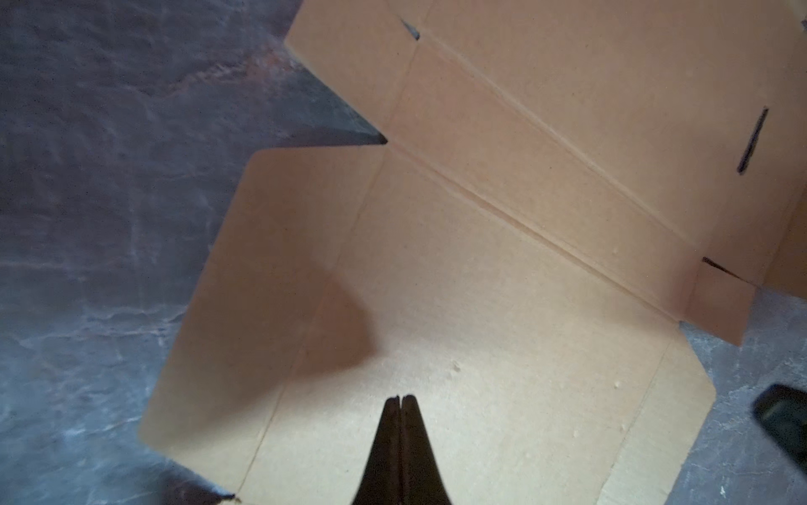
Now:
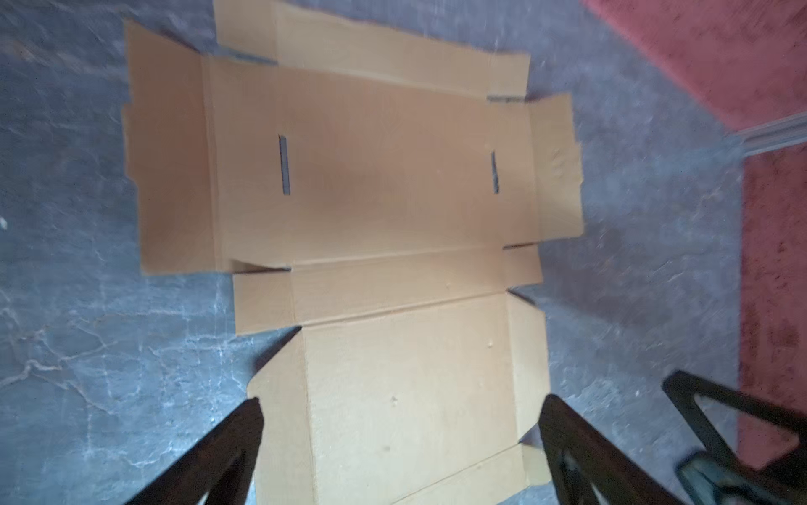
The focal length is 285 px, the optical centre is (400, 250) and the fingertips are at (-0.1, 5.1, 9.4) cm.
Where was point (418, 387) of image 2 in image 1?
[495, 373]
